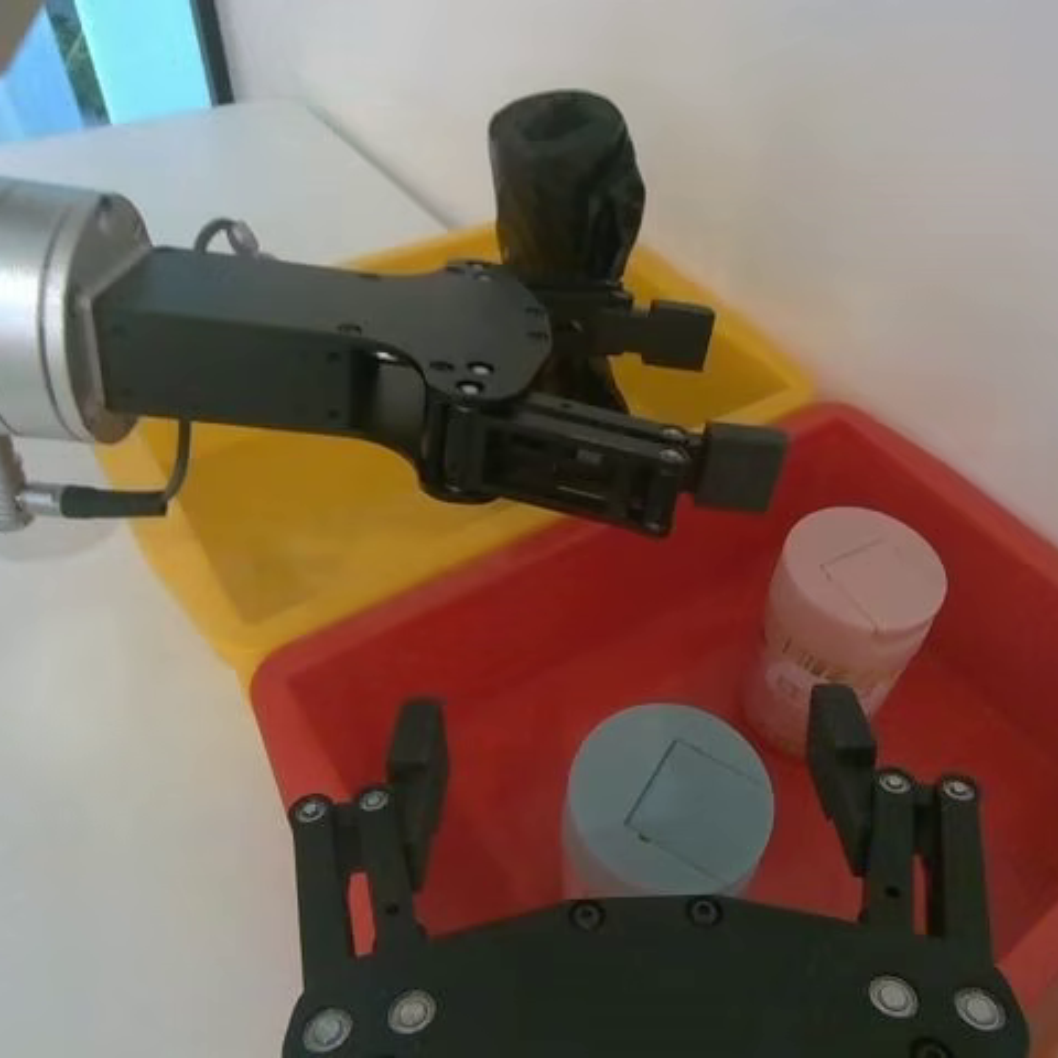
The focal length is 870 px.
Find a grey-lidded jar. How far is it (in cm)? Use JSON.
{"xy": [666, 805], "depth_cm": 20.2}
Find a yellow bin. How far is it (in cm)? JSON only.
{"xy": [327, 519], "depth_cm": 36.5}
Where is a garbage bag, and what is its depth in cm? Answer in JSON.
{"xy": [569, 186], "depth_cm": 27.0}
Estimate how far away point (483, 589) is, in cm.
26.3
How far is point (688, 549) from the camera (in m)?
0.324
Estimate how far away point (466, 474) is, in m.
0.181
